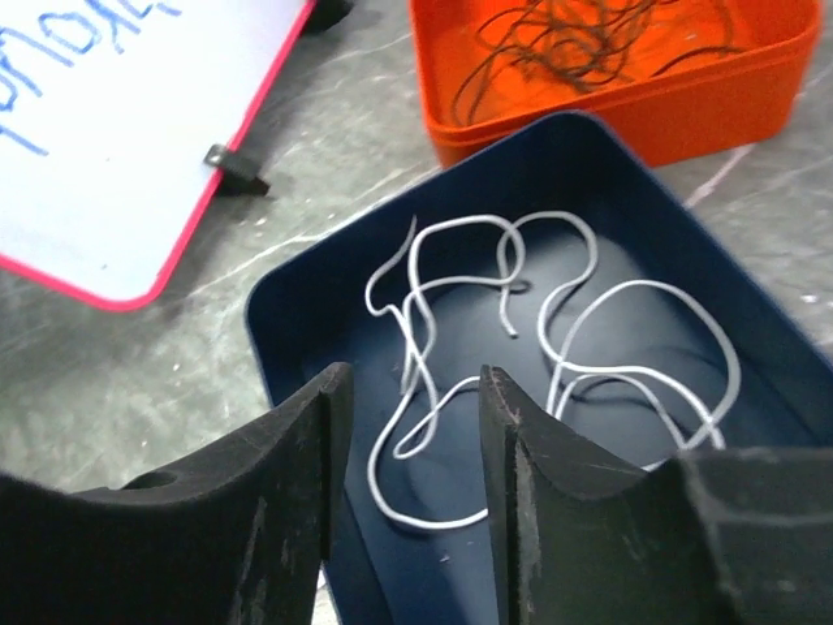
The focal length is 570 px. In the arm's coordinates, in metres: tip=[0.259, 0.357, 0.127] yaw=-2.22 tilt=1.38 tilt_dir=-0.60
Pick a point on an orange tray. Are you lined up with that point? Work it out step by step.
Orange tray: pixel (712, 107)
Going straight down, the gripper lands at: (493, 476)
Offset right in the picture ≈ 0.118 m
Offset up in the picture ≈ 0.154 m
Picture right, in the arm's axes = (cos(yaw), sin(yaw)) = (cos(-2.22), sin(-2.22)) = (-0.605, -0.797)
Picture up, in the arm's axes = (-sin(yaw), cos(yaw)) = (0.797, -0.605)
Move = offset right × picture right + offset up × picture up = 0.118 × (-0.605, -0.797) + 0.154 × (0.797, -0.605) = (0.051, -0.187) m
Goal = tip + move = (0.259, 0.357) + (0.051, -0.187) = (0.310, 0.170) m
Length of the move = √(0.051² + (-0.187)²) = 0.194 m
Lined up (within 0.02 m)? 0.194 ≥ 0.02, so no
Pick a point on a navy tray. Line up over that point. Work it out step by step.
Navy tray: pixel (409, 578)
Going straight down, the gripper lands at: (493, 476)
Offset right in the picture ≈ -0.038 m
Offset up in the picture ≈ -0.041 m
Picture right, in the arm's axes = (cos(yaw), sin(yaw)) = (cos(-2.22), sin(-2.22)) = (-0.605, -0.797)
Picture up, in the arm's axes = (-sin(yaw), cos(yaw)) = (0.797, -0.605)
Move = offset right × picture right + offset up × picture up = -0.038 × (-0.605, -0.797) + (-0.041) × (0.797, -0.605) = (-0.010, 0.055) m
Goal = tip + move = (0.259, 0.357) + (-0.010, 0.055) = (0.249, 0.412) m
Length of the move = √((-0.010)² + 0.055²) = 0.056 m
Lined up to begin with (within 0.02 m)? 0.056 ≥ 0.02, so no
